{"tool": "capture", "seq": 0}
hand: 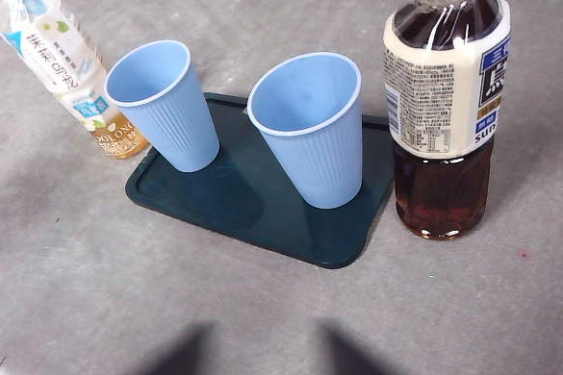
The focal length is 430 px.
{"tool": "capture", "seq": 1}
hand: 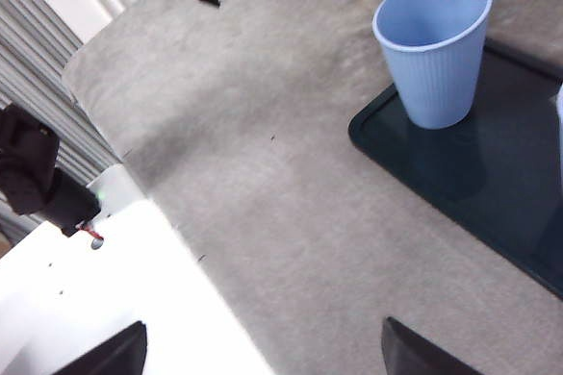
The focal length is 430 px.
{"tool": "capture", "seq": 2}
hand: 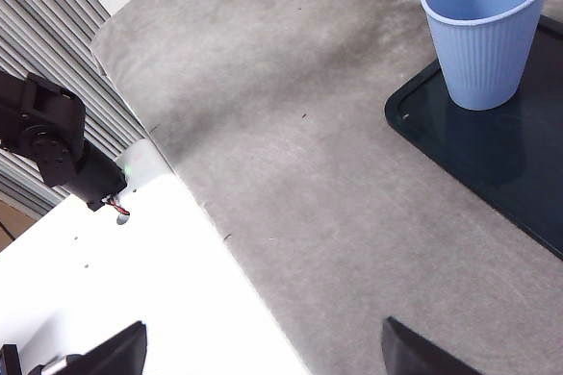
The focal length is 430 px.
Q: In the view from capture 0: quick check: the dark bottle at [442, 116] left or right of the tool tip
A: right
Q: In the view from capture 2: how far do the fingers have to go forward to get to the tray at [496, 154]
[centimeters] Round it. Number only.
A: 25
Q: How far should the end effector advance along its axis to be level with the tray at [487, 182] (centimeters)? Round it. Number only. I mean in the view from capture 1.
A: 24
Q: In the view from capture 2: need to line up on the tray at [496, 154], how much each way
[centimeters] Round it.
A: right: 19, up: 0
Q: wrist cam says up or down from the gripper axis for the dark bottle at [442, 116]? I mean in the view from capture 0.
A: up
